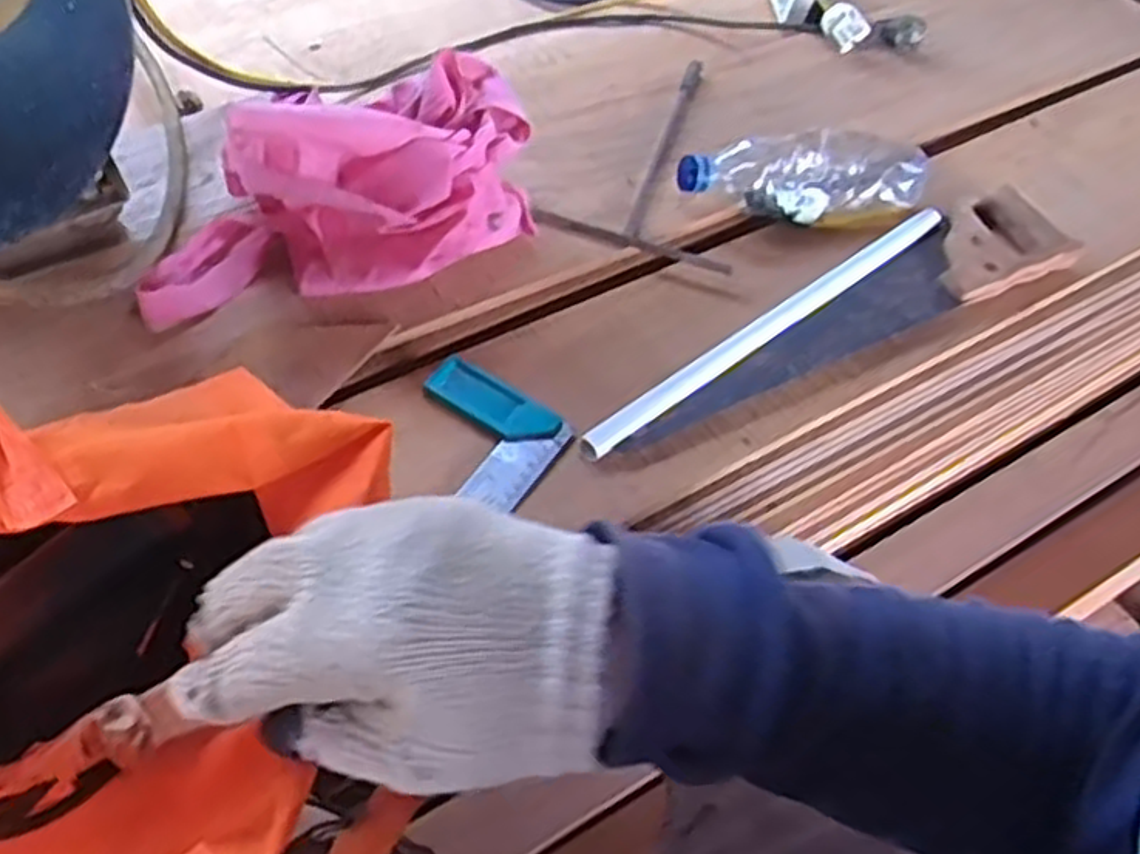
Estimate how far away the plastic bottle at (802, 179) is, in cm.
86.0
